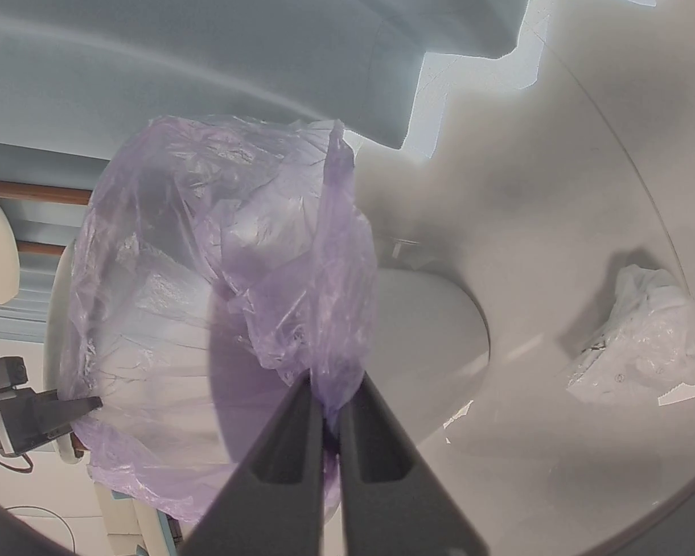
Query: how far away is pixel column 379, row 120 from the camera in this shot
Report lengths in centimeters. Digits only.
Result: 32.3
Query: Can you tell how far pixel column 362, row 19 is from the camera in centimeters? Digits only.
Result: 24.2
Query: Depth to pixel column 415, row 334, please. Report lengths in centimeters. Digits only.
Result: 23.8
